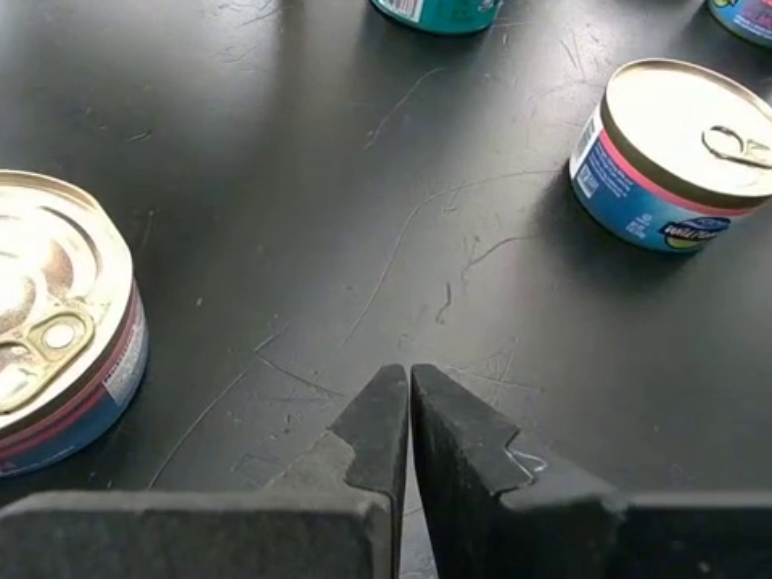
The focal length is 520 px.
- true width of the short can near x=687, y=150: 7.3 cm
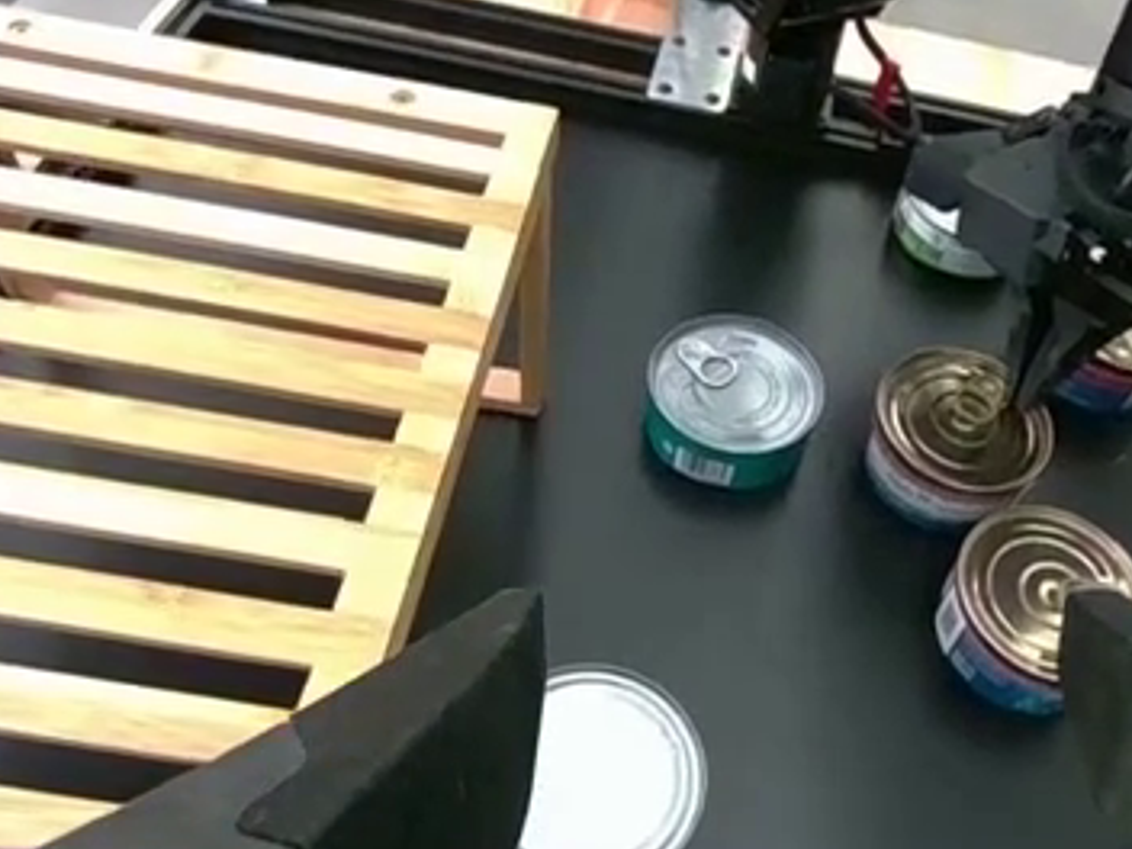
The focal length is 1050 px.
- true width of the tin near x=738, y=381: 8.2 cm
